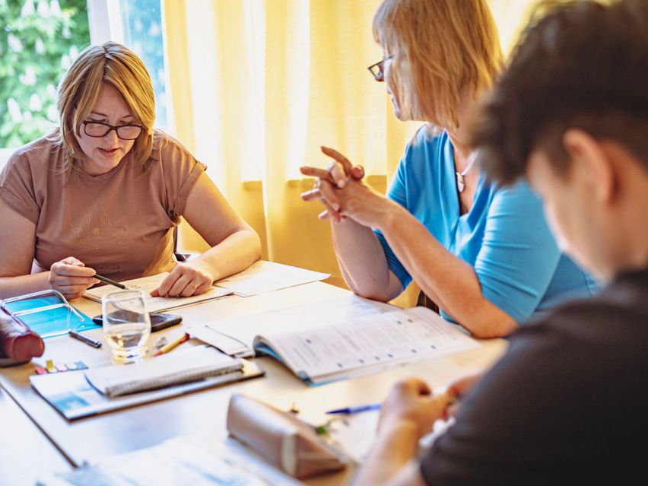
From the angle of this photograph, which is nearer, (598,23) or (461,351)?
(598,23)

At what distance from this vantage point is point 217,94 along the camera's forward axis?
287 centimetres

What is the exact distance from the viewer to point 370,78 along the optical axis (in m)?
2.74

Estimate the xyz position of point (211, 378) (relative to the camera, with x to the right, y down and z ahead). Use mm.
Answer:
(-179, 214, 1216)

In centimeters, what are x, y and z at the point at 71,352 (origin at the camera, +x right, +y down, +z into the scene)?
(-46, 20, 140)

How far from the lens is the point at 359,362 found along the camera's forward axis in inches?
48.6

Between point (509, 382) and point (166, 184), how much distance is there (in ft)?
5.73

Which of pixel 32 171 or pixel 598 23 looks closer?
pixel 598 23

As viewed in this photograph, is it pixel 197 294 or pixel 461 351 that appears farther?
pixel 197 294

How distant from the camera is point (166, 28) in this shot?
280 cm

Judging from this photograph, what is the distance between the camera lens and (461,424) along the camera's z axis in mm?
604

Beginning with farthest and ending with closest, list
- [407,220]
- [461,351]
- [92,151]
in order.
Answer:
[92,151] > [407,220] > [461,351]

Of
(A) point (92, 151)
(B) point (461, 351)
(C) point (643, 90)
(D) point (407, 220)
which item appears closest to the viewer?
(C) point (643, 90)

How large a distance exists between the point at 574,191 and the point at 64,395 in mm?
860

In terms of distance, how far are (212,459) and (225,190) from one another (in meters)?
2.09

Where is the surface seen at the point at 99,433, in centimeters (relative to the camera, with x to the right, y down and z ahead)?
(-31, 26, 105)

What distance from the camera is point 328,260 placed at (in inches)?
116

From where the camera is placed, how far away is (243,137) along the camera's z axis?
115 inches

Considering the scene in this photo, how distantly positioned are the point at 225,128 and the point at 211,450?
6.89ft

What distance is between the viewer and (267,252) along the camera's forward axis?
2.98 m

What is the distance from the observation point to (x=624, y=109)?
0.59 metres

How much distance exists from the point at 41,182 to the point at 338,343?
3.86 ft

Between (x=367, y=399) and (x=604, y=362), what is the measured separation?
0.59 metres
